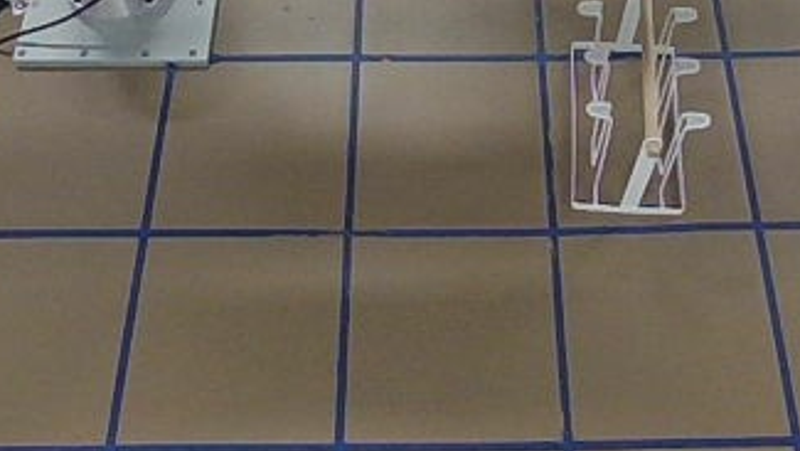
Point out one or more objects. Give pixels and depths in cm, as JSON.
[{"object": "white wire cup rack", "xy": [626, 92], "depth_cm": 114.6}]
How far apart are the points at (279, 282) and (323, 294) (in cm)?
5.3
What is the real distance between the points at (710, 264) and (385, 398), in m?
0.395
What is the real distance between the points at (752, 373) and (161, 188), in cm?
70.7
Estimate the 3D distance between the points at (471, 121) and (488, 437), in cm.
37.5
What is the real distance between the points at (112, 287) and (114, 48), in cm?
32.1
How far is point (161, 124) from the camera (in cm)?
113.6
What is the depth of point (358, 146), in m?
1.118
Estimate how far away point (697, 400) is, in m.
0.966
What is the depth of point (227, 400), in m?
0.974
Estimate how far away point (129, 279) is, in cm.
103.7
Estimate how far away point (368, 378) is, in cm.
98.0
